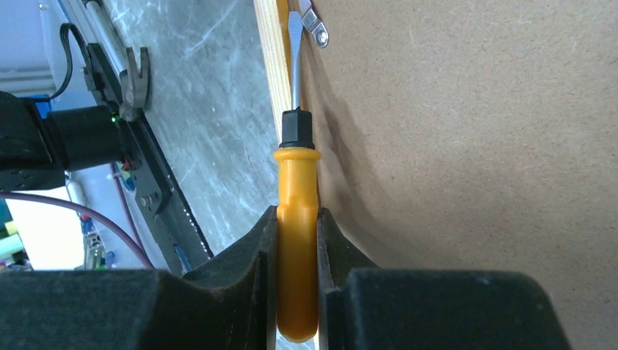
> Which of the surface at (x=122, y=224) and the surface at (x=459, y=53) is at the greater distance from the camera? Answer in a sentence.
The farther one is the surface at (x=122, y=224).
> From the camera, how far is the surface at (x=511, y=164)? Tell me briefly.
Maybe 3.8 inches.
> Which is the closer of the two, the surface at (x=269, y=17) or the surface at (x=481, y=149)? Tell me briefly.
The surface at (x=481, y=149), I think.
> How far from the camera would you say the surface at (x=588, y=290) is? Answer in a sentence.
I'd estimate 3.7 inches.
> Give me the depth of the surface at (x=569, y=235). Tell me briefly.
About 3.6 inches.
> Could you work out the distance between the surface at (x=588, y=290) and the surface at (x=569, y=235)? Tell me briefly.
About 0.7 inches, straight-line.
